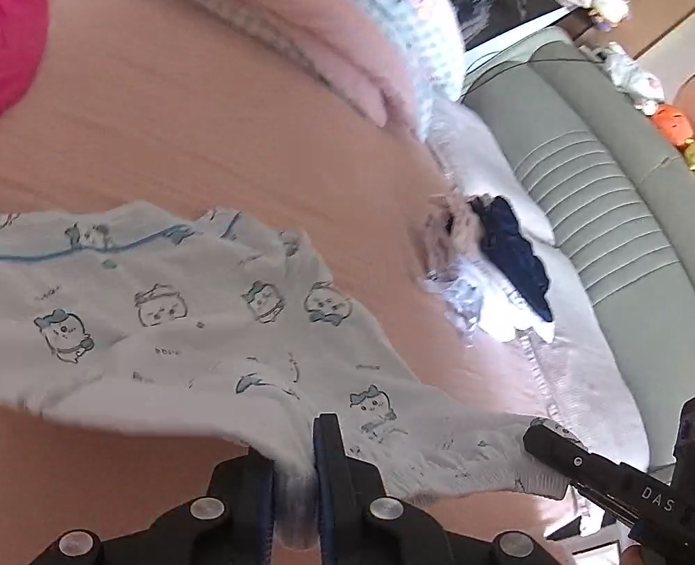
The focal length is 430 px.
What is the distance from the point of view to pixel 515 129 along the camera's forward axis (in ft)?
4.271

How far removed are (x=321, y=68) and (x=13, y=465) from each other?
793mm

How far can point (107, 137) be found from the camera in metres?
0.327

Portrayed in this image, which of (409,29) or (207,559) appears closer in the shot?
(207,559)

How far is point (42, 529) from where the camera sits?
0.483 feet

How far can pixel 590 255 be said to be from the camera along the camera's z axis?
1.032 metres

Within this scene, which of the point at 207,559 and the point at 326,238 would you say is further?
the point at 326,238

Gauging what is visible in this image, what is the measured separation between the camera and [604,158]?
1083 mm

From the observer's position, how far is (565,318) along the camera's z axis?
821 mm

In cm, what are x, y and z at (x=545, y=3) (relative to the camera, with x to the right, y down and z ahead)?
(114.3, -154.4, 180.6)

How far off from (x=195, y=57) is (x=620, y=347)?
42.61 inches

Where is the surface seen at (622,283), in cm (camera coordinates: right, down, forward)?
(72.3, -0.9, 94.7)

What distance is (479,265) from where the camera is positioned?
0.532 meters

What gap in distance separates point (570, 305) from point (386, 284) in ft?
1.980

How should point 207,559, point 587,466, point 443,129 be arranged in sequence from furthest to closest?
1. point 443,129
2. point 587,466
3. point 207,559

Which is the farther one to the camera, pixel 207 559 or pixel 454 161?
pixel 454 161

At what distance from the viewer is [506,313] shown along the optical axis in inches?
23.76

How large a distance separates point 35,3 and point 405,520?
60.0cm

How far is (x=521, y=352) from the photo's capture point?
2.278 ft

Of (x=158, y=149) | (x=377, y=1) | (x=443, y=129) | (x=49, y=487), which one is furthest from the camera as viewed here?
(x=443, y=129)

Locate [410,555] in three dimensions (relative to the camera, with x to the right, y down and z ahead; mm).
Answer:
(12, 47, 62)

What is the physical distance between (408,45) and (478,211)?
425 millimetres

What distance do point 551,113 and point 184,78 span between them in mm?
1208
